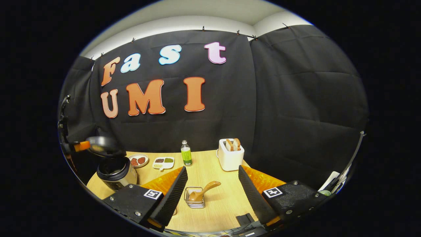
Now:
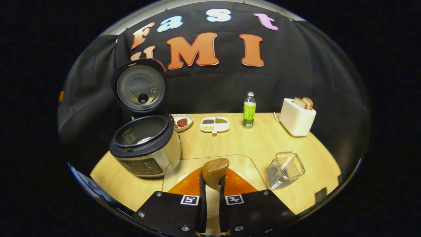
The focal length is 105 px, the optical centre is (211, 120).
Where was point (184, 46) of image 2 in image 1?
[138, 95]
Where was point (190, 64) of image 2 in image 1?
[144, 112]
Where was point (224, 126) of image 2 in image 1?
[169, 165]
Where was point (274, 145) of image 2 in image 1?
[205, 179]
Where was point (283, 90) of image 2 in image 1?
[224, 128]
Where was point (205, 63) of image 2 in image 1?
[154, 112]
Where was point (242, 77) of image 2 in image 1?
[185, 122]
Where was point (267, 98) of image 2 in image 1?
[211, 137]
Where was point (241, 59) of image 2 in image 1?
[184, 105]
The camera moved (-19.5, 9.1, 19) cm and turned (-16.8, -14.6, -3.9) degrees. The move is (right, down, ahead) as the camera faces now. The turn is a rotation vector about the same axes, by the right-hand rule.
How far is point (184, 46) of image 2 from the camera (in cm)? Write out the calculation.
Same point in image 1: (138, 95)
Lens distortion: too large to triangulate
Estimated depth ≈ 53.4 cm
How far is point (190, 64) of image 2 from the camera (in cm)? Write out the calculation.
Same point in image 1: (144, 112)
Lens distortion: too large to triangulate
Estimated depth ≈ 60.9 cm
